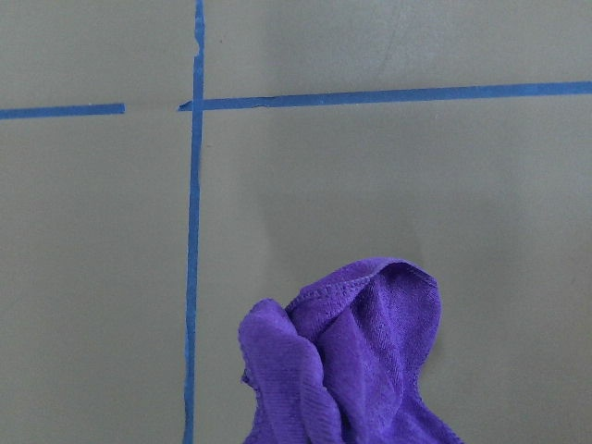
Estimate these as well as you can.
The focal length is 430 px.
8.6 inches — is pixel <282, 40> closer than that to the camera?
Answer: Nope
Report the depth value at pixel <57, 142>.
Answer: Depth: 16.1 inches.
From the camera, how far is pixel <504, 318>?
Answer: It's 13.3 inches away.
